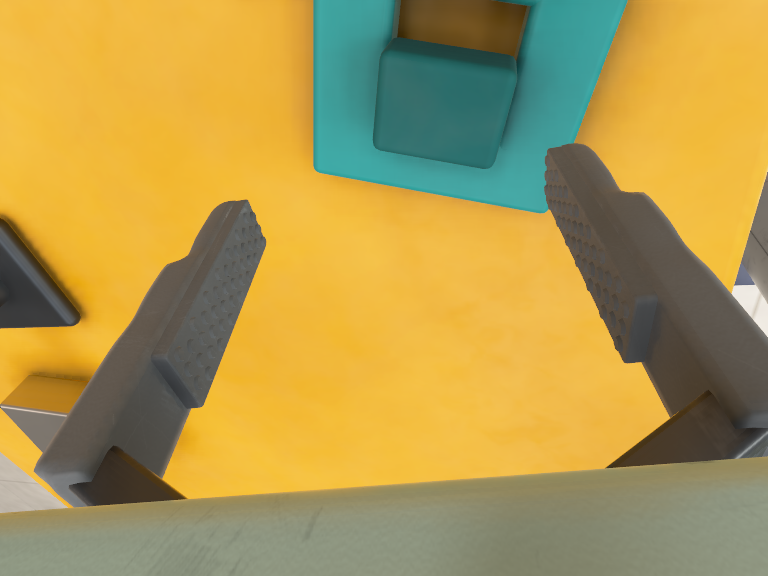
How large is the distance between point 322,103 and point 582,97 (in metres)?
0.11

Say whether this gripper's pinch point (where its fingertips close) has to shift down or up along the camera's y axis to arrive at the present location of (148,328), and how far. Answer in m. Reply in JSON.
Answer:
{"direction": "down", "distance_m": 0.033}

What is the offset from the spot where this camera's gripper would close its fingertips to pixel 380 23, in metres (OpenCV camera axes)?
(-0.005, -0.082, 0.059)

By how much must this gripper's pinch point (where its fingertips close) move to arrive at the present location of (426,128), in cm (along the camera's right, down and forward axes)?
(1.4, -3.9, 5.7)

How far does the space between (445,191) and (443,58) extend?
0.231ft

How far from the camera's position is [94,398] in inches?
3.18

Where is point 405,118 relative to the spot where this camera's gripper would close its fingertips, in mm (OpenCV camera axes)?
(5, -42, 56)

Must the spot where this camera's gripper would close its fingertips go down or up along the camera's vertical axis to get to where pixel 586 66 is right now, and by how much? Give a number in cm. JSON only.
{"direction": "up", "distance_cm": 6.3}

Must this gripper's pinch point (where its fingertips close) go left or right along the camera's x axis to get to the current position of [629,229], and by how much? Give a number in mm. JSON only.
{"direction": "right", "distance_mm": 42}

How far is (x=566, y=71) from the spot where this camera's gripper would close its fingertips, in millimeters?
110

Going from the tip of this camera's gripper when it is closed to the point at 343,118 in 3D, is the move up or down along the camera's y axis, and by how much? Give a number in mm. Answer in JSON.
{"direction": "up", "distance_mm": 54}

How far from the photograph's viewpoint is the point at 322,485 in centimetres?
50.2

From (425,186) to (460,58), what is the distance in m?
0.07

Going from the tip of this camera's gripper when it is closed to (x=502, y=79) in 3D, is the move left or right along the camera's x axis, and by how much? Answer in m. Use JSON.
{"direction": "right", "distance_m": 0.040}

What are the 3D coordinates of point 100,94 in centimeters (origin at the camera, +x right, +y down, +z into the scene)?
(-15.6, -10.6, 26.1)

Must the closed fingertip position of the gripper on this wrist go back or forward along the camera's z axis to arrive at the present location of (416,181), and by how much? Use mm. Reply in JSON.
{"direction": "forward", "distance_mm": 101}

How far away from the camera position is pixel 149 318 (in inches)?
3.78

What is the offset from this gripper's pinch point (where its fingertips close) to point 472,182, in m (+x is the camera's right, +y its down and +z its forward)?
(0.039, -0.026, 0.096)

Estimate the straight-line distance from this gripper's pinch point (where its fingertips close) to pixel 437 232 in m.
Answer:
0.15

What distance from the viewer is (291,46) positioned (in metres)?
0.23
